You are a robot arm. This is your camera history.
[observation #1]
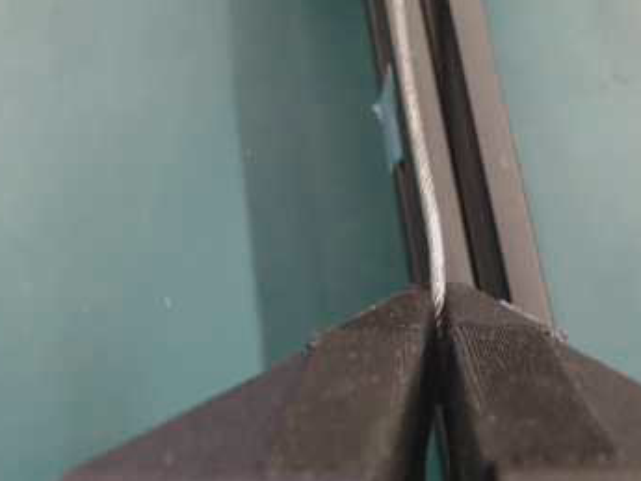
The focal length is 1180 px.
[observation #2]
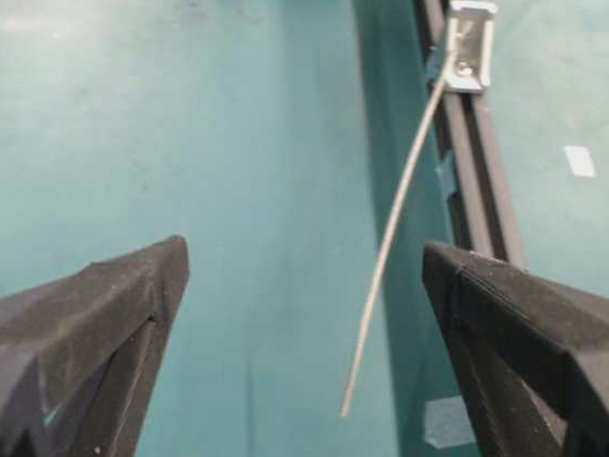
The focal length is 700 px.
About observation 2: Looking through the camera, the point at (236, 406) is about 256 mm away.
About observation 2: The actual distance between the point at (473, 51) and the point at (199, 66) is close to 133 mm.
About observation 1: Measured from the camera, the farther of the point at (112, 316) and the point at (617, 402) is the point at (112, 316).
